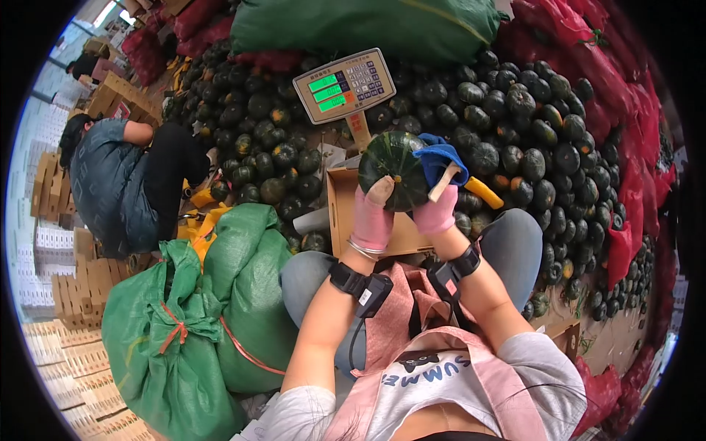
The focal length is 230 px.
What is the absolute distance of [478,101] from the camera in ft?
1.89

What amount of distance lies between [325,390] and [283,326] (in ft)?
1.06

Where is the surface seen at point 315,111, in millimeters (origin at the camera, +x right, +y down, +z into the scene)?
(-82, -278, 506)

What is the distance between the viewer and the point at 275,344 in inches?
19.41

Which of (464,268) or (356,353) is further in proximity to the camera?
(356,353)

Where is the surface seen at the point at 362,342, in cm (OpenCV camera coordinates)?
(2.7, 22.6, 38.6)

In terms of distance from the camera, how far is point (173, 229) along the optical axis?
2.371 feet

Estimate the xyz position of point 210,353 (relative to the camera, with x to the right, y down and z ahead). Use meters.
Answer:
(-0.346, 0.329, 0.419)

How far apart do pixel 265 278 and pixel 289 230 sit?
0.991 ft

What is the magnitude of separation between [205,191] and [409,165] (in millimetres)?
936

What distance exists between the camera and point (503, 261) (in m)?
0.37

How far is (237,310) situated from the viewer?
0.48 meters

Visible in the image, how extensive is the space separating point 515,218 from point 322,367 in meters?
0.45

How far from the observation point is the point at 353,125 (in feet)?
2.19

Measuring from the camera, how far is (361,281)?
32.1cm

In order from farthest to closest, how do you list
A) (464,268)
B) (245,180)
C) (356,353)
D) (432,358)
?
(245,180) → (356,353) → (464,268) → (432,358)

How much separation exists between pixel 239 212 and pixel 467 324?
66.7 cm

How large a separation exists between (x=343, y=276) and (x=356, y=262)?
0.089ft

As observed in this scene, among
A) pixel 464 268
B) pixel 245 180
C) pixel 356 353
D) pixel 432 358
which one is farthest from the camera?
pixel 245 180

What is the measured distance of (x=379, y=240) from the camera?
1.021ft

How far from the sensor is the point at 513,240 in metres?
0.36

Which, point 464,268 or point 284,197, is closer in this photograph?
point 464,268
